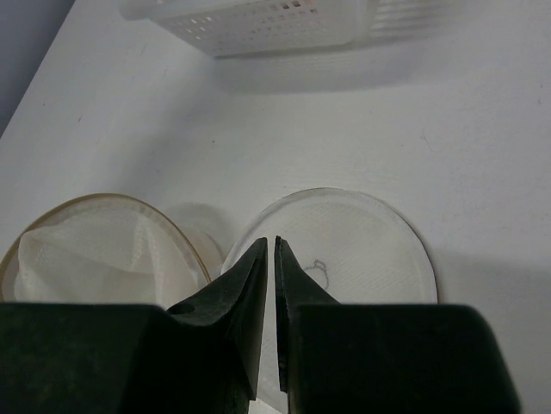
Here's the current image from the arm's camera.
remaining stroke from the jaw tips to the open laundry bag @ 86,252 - 3 inches.
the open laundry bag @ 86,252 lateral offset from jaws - 6 inches left.
